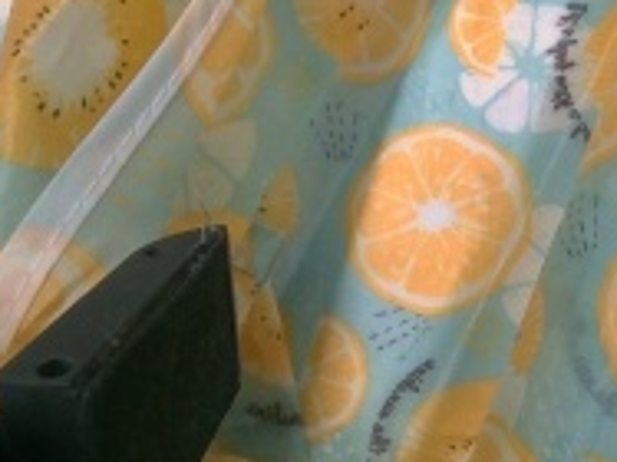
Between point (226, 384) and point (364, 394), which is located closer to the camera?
point (226, 384)

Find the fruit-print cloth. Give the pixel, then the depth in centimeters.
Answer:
(473,222), 19.3 centimeters

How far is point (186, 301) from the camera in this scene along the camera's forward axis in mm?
89

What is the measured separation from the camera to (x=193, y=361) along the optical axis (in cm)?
9.0

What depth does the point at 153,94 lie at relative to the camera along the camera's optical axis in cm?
13.5

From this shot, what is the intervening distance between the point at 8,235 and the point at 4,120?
21 mm

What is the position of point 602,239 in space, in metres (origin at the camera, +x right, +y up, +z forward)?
(0.065, -0.002, 0.151)

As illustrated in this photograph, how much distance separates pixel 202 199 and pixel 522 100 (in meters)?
0.09

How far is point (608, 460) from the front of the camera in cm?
14.1

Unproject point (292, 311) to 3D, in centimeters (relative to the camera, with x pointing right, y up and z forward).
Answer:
(-0.4, -2.3, 20.5)

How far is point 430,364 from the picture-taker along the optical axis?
19.0 centimetres

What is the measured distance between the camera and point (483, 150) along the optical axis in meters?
0.20

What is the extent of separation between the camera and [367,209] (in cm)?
20.3

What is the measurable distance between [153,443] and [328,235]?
5.04 inches

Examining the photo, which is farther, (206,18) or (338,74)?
(338,74)

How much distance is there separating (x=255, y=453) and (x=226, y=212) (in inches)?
2.64

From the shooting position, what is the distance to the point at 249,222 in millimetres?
182
